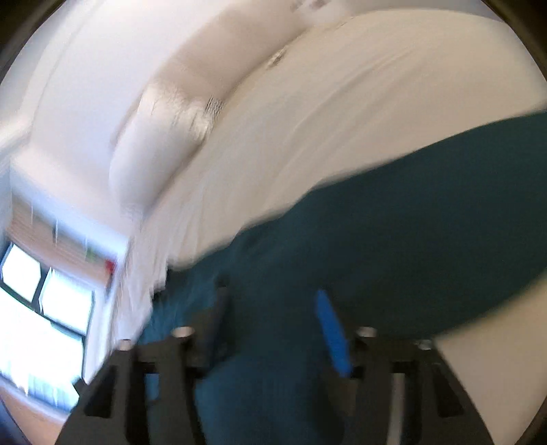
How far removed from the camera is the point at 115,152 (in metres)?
0.893

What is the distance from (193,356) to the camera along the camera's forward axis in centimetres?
6.9

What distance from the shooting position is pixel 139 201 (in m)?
1.008

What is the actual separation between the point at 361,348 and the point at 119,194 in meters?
1.290

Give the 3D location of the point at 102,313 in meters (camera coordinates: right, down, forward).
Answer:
(-1.965, 0.843, 1.696)

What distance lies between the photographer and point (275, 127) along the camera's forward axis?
33.8 cm

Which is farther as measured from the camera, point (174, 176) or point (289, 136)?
point (174, 176)

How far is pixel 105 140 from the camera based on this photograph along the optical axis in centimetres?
135.3

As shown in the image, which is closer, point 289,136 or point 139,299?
point 289,136

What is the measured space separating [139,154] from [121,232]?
4.054 ft

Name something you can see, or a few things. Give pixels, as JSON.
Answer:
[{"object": "sweater", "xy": [393, 240]}]

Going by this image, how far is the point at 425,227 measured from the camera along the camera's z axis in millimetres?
104

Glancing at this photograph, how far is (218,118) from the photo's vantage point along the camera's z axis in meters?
1.054

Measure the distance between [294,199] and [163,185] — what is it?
41.34 inches

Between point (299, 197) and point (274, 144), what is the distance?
14.7cm

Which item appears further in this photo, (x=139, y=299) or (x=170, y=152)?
(x=170, y=152)

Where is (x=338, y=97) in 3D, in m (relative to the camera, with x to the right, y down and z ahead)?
(0.089, -0.198, 0.239)

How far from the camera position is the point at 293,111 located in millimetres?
317
